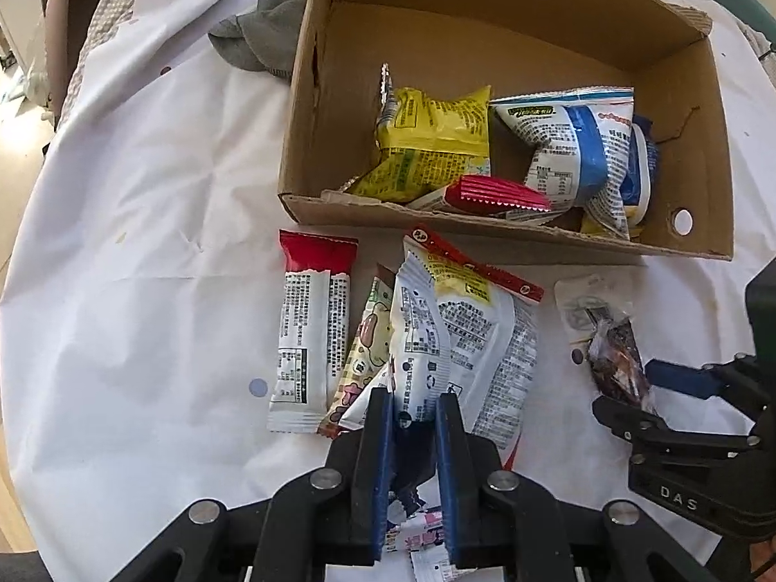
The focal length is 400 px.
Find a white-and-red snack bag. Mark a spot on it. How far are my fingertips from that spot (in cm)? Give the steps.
Where the fingertips would meet: at (410, 406), depth ≈ 13.1 cm
White-and-red snack bag: at (317, 272), depth ≈ 20.0 cm
Forward = object depth - fingertip depth = 20.0 - 13.1 = 6.9 cm
Right of the fingertips ≈ -4.8 cm
Down from the fingertips ≈ -5.1 cm
Straight-line distance = √(forward² + right² + down²) = √(6.9² + (-4.8)² + (-5.1)²) = 9.8 cm
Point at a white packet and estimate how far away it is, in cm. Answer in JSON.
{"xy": [578, 130], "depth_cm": 20.5}
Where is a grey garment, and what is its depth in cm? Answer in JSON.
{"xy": [260, 40], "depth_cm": 22.5}
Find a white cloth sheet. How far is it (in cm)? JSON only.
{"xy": [146, 283], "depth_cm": 18.7}
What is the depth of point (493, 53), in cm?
25.1
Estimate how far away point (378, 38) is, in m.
0.23
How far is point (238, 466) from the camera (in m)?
0.18
